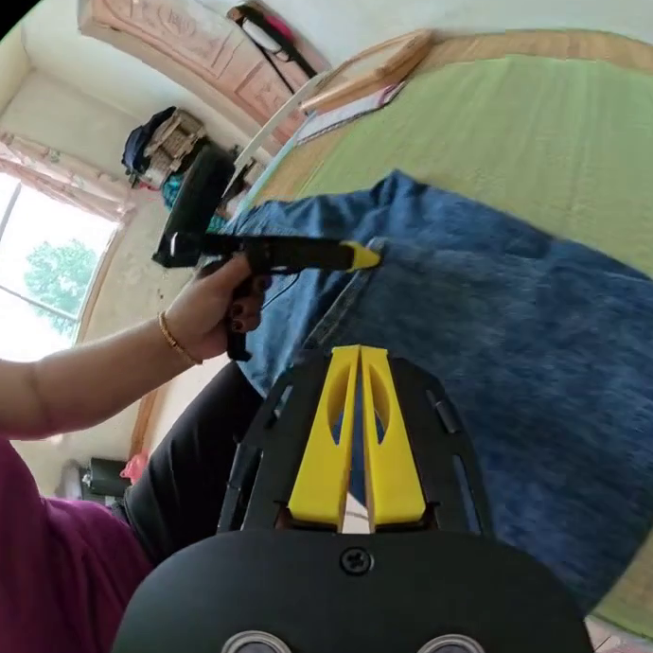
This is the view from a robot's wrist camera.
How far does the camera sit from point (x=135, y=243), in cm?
Approximately 249.4 centimeters
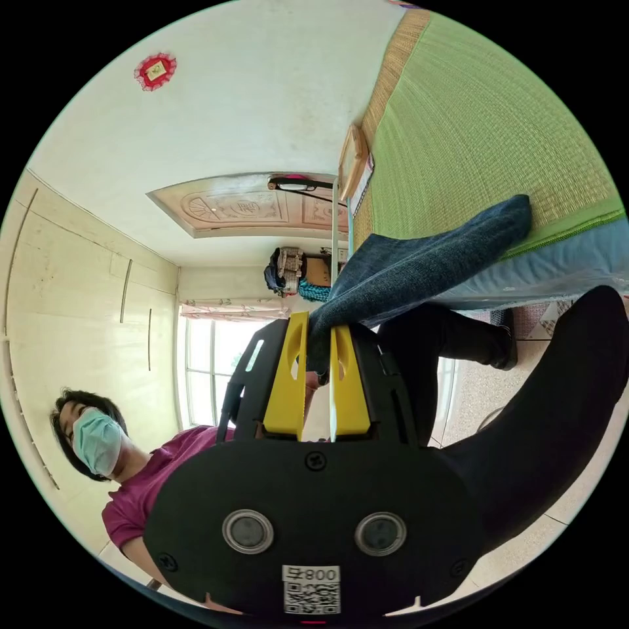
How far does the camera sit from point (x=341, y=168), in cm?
Approximately 104.6 centimeters
